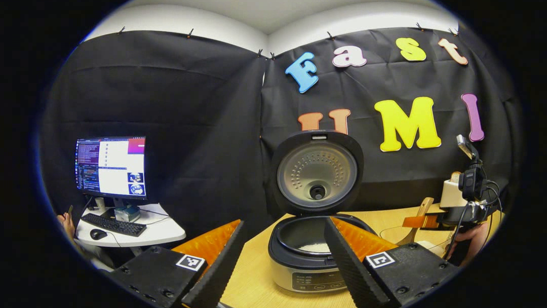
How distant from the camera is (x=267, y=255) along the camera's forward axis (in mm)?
393

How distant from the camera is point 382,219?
0.531 meters

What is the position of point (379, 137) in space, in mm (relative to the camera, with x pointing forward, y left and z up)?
(654, -505, 93)

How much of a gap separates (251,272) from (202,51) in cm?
125.2

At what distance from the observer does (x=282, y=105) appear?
3.315ft

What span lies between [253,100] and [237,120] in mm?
220

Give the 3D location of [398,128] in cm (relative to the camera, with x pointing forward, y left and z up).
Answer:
(58.3, -58.1, 13.7)

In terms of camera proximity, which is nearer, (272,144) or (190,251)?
(190,251)

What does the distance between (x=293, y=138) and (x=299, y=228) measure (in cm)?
24.8

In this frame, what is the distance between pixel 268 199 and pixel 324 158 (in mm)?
730

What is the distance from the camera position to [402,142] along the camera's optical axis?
0.574 meters

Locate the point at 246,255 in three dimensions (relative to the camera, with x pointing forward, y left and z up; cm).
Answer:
(39.2, 8.8, -34.5)

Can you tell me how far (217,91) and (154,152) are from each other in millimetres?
547

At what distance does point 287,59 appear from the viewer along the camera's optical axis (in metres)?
1.008

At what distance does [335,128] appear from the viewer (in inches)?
32.02

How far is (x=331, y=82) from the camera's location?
0.826 m

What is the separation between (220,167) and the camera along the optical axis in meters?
0.890

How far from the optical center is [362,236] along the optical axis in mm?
95

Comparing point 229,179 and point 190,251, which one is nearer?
point 190,251

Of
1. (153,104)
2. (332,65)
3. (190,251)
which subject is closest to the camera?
(190,251)

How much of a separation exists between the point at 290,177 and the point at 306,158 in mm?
65

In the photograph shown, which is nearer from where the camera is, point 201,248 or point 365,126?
point 201,248

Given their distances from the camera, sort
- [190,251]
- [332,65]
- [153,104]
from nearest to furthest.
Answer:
[190,251] < [153,104] < [332,65]
